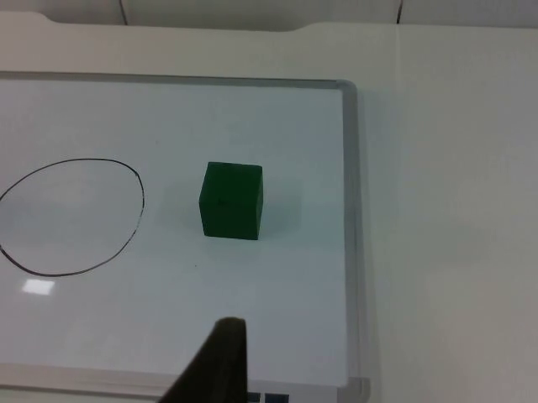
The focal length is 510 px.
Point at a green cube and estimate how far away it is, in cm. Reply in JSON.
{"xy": [231, 201], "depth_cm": 43.0}
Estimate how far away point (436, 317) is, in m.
0.417
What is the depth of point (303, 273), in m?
0.444
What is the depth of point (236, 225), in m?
0.451
